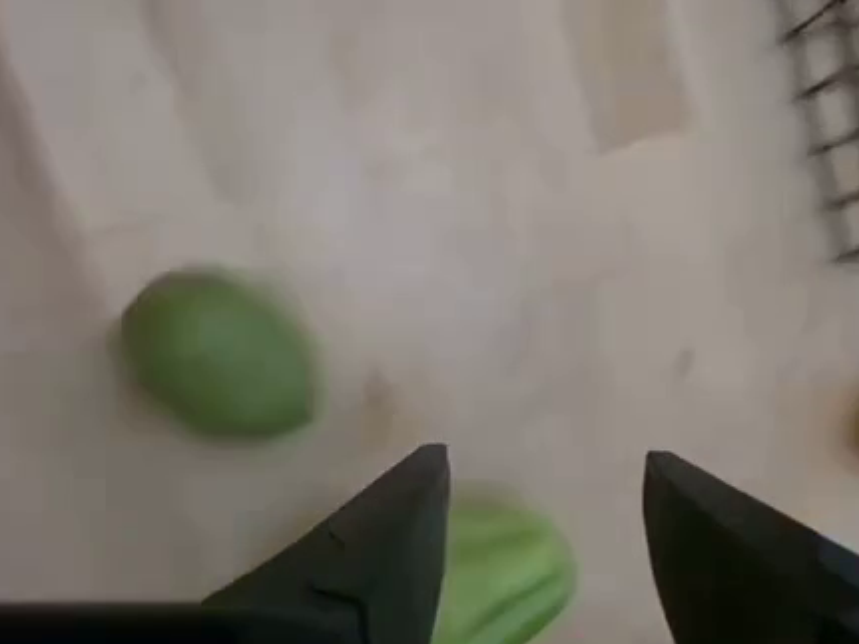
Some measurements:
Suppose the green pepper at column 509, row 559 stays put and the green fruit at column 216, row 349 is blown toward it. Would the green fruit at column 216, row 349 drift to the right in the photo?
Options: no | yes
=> yes
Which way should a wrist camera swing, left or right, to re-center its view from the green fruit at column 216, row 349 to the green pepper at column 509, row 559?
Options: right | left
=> right
